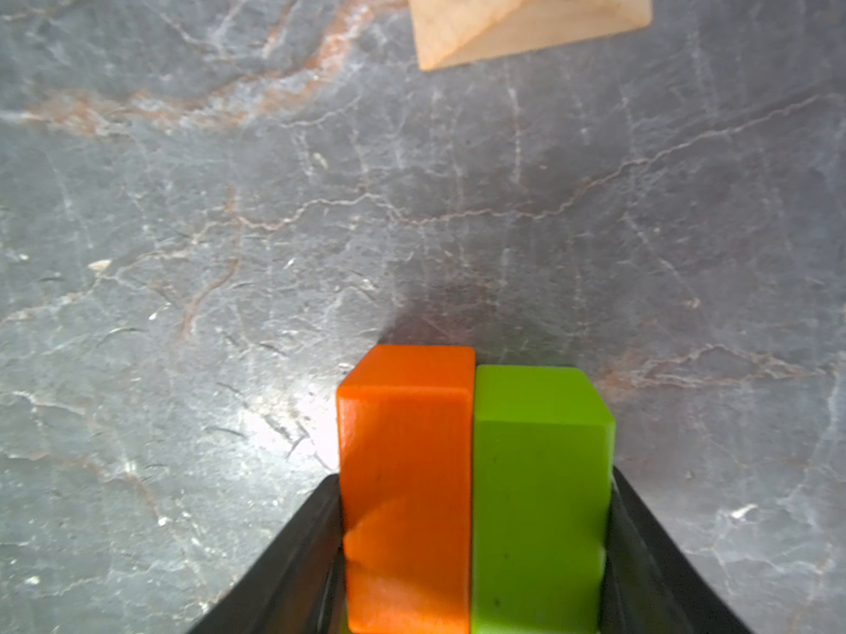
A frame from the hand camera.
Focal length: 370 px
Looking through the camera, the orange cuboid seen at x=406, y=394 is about 8.0 cm away.
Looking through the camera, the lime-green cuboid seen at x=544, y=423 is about 7.8 cm away.
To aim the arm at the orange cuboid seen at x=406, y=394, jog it 1.6 cm left and 3.5 cm up.
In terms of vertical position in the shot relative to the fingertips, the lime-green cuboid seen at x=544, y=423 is further up.
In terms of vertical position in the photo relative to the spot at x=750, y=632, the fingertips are further up.
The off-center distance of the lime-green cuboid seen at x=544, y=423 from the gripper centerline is 1.3 cm right.
